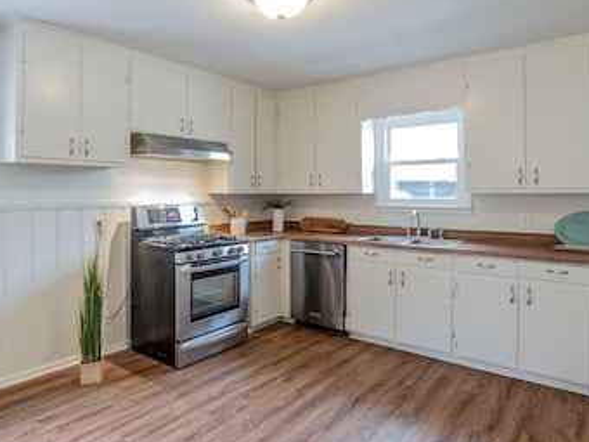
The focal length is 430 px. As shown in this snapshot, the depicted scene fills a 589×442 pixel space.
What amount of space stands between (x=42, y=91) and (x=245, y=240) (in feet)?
6.60

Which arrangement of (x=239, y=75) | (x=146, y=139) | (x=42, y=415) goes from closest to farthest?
1. (x=42, y=415)
2. (x=146, y=139)
3. (x=239, y=75)

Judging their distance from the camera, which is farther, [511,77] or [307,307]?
[307,307]

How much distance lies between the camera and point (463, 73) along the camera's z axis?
359 centimetres

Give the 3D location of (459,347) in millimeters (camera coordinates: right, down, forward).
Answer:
(1258, 951, 3436)

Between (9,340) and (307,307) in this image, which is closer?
(9,340)

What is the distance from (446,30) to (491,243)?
180cm

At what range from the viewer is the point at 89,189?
3384 mm

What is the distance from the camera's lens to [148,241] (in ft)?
11.7

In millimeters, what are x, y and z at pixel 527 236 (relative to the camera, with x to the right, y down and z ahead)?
(1909, 110, 3656)

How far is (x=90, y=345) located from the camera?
303cm

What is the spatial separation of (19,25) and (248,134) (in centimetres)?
221

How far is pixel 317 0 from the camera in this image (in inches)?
96.3

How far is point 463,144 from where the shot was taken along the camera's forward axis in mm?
3902

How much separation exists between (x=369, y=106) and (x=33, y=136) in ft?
9.36

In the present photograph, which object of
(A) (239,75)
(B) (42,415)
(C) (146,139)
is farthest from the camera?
(A) (239,75)

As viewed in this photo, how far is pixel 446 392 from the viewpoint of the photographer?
3007 mm

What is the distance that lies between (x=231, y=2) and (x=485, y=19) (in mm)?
1647

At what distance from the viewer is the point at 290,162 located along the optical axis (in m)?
4.65

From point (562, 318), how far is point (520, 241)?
2.67 feet

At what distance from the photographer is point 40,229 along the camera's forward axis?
10.2 ft

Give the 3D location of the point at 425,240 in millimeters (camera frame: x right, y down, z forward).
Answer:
(1177, 154, 3994)
